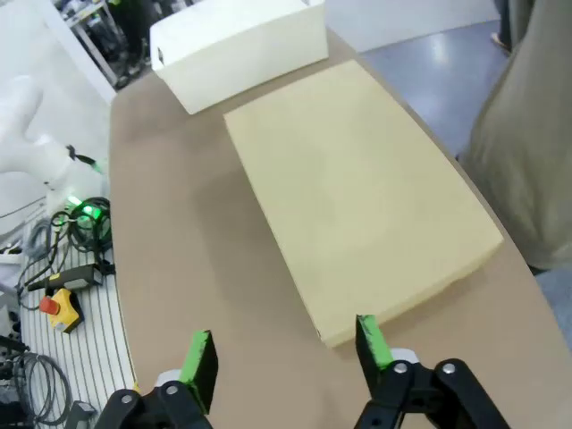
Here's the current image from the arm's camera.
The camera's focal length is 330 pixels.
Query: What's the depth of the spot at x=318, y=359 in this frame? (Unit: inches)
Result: About 15.2 inches.
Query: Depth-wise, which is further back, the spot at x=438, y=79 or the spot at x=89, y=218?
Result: The spot at x=438, y=79.
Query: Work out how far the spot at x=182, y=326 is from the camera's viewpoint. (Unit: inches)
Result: About 18.5 inches.
